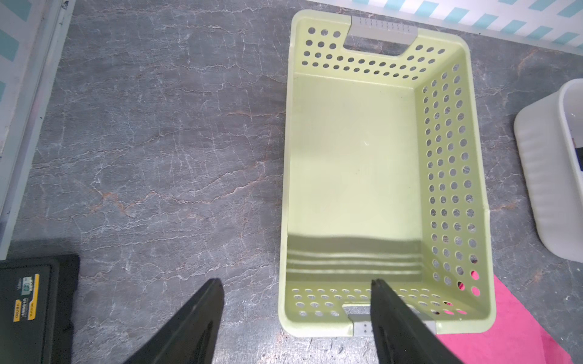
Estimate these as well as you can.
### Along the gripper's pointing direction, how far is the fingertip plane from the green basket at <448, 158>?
about 17.1 cm

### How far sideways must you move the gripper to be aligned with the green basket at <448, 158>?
19.2 cm right

